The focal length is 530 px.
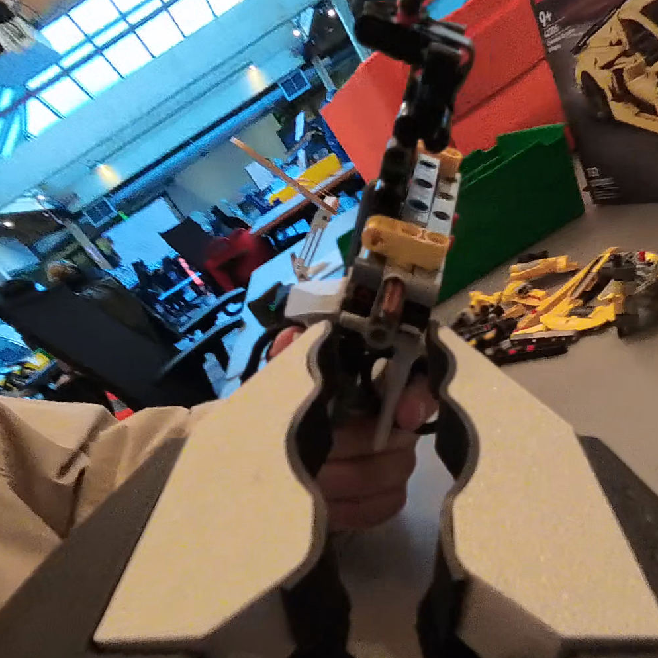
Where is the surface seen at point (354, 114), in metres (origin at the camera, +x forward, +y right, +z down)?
(0.941, 0.051, -0.352)

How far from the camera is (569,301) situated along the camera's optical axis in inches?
17.05

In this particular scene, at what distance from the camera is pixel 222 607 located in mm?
65

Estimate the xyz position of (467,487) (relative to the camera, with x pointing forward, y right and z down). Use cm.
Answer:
(8.0, 2.2, 2.5)

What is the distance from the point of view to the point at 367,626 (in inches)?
10.56

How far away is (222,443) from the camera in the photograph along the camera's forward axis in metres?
0.09

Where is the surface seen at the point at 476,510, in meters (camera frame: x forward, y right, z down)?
(0.075, 0.022, 0.027)

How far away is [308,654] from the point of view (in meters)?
0.24

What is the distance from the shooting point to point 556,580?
63 mm

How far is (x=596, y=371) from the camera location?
0.34m

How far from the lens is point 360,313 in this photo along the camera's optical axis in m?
0.16

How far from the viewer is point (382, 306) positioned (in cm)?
14.5
